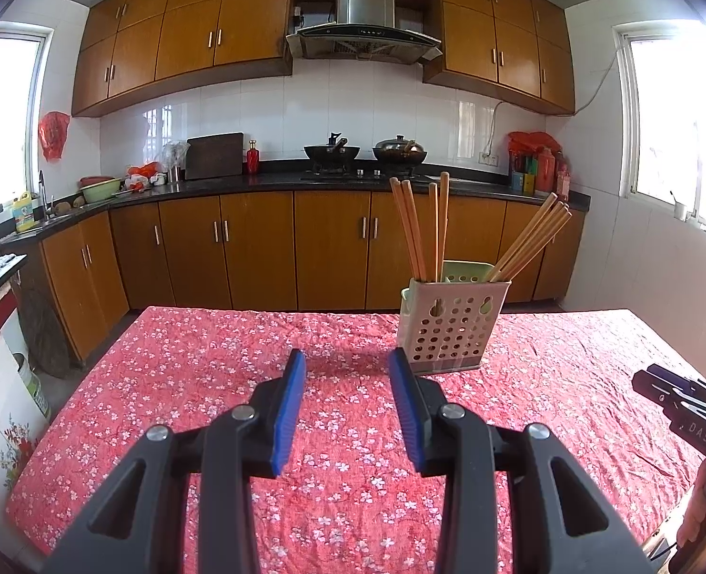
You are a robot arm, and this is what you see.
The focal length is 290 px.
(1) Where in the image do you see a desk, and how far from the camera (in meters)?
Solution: 206,357, 0.4m
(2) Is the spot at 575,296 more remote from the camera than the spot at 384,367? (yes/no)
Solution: Yes.
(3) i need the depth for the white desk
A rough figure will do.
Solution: I don't see the white desk anywhere in the frame.
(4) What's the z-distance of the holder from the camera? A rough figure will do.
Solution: 0.4m.
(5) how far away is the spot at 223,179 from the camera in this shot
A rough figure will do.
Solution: 1.6m.
